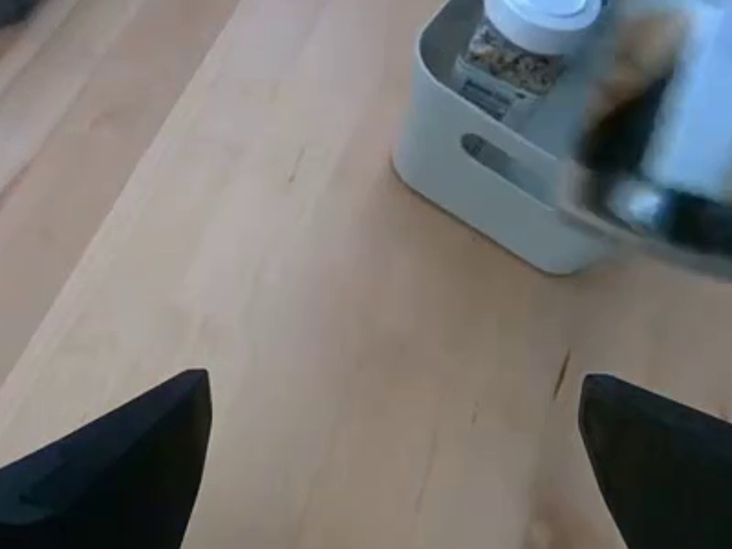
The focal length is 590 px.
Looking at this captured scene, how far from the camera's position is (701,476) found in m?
0.077

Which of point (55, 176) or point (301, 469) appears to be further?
point (55, 176)

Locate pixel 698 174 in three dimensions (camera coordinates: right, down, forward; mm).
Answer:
(69, -21, 129)

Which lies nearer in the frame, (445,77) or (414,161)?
(445,77)

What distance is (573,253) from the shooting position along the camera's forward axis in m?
0.297

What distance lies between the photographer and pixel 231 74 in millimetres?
335

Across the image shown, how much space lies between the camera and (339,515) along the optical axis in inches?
10.04

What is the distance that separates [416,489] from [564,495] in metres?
0.071

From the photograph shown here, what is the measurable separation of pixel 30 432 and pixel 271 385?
0.106 meters

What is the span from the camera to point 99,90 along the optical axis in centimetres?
31.3

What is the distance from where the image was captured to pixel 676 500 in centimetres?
8.1

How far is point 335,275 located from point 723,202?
19.3cm

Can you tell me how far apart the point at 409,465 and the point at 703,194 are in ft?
0.596

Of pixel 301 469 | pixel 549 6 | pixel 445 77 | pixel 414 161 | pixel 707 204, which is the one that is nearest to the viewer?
pixel 707 204

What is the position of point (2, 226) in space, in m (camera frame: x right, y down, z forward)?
(-0.175, -0.023, 0.274)

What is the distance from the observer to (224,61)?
0.338 metres

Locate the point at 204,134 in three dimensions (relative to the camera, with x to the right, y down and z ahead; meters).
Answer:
(-0.087, -0.075, 0.316)

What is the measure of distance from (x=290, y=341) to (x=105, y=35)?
8.08 inches

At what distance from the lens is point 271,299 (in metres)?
0.287

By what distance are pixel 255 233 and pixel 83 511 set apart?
0.244m

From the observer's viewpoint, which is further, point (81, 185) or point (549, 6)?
point (81, 185)

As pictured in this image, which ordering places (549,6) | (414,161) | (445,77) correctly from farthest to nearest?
(414,161)
(445,77)
(549,6)

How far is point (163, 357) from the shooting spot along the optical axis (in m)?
0.266
